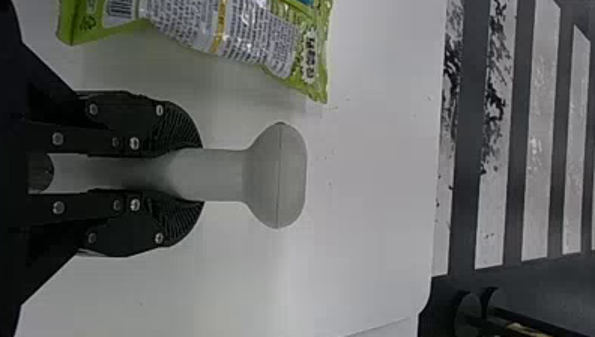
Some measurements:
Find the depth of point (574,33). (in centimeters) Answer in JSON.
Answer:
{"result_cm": 315.6}
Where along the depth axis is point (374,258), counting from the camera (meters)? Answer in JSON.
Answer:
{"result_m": 0.421}
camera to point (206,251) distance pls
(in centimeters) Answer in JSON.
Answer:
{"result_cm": 29.3}
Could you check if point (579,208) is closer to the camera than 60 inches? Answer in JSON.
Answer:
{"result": false}
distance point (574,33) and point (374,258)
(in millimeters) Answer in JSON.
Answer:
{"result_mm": 4048}
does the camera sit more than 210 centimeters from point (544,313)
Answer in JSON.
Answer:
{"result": true}
